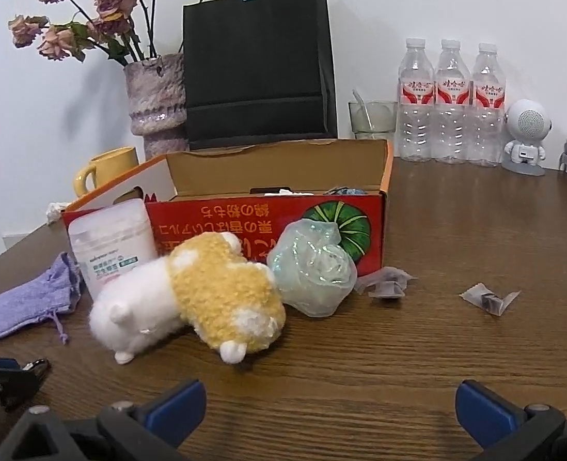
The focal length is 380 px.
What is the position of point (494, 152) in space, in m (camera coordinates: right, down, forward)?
(0.375, -0.156, 0.615)

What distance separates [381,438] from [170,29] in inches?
33.28

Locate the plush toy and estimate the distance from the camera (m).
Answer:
[192, 296], 0.232 m

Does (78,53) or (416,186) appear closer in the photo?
(416,186)

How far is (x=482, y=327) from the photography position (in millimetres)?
232

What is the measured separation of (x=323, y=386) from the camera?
0.205 m

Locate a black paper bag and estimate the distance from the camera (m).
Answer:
(256, 64), 0.610 m

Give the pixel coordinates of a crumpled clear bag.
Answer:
(316, 276)

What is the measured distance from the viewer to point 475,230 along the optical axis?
37.5 centimetres

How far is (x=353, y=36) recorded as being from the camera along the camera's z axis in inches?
25.48

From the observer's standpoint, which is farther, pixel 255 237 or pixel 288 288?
pixel 255 237

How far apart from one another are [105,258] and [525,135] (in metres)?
0.645

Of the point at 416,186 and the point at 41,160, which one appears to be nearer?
the point at 416,186

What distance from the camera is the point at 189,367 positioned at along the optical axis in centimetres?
23.3

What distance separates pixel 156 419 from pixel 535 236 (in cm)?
40.4

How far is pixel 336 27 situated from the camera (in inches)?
25.55

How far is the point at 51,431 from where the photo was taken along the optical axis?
65 mm

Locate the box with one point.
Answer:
[274,224]

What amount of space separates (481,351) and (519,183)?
42.6cm

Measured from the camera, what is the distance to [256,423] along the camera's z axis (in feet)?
0.610

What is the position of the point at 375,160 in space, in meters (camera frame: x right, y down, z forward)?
(0.117, -0.093, 0.487)
